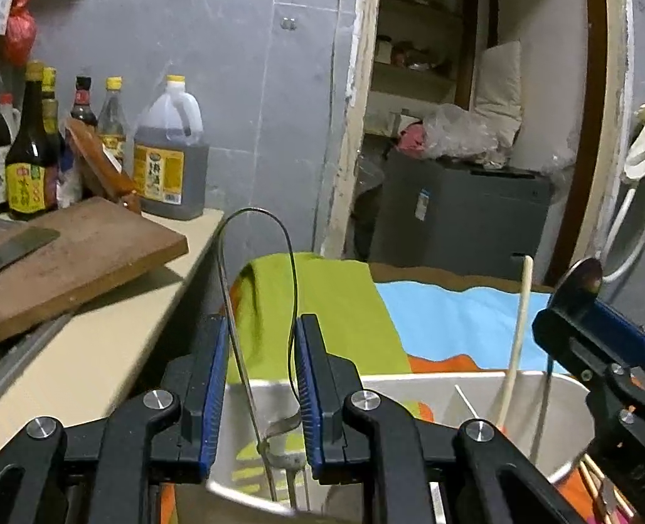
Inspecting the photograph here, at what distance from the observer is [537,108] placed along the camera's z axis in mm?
1302

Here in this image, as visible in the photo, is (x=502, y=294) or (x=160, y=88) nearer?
(x=502, y=294)

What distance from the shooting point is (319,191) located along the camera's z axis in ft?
2.443

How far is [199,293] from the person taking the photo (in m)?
0.780

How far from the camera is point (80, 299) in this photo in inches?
12.44

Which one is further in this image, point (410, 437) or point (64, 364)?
point (64, 364)

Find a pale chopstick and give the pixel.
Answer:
[519,336]

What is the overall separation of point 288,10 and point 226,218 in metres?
0.424

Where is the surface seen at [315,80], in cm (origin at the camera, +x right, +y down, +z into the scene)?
(-0.4, -33.4, 66.1)

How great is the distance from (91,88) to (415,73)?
172.7 cm

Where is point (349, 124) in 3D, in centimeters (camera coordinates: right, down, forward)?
(5.6, -26.0, 70.6)

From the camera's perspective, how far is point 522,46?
53.13 inches

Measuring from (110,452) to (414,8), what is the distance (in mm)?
2237

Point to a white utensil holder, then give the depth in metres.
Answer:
(564,406), 0.157 metres

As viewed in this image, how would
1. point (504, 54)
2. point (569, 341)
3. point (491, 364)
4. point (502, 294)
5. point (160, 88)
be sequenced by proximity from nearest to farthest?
point (569, 341), point (491, 364), point (502, 294), point (160, 88), point (504, 54)

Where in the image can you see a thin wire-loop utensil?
(256, 255)

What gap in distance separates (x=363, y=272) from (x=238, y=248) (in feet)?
1.092

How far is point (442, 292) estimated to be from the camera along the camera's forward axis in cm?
49.2

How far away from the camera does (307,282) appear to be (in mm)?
469

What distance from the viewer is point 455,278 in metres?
0.560
